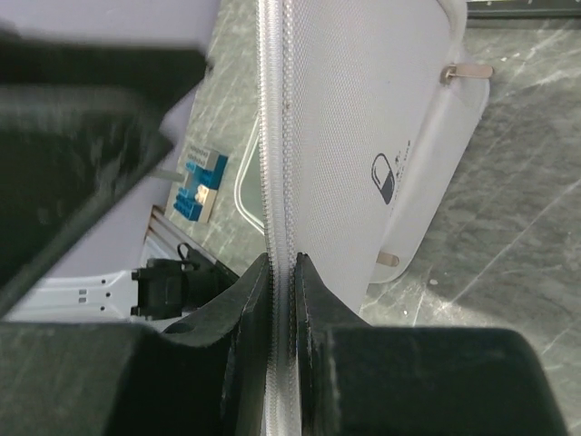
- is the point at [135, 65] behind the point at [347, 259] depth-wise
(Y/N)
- N
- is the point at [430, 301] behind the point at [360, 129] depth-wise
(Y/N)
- Y
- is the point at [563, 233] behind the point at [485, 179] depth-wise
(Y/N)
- N
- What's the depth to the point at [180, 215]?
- approx. 28.8 inches
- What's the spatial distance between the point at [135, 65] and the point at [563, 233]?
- approx. 13.1 inches
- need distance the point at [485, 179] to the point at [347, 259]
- approx. 8.9 inches
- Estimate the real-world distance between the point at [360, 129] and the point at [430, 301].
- approx. 9.7 inches
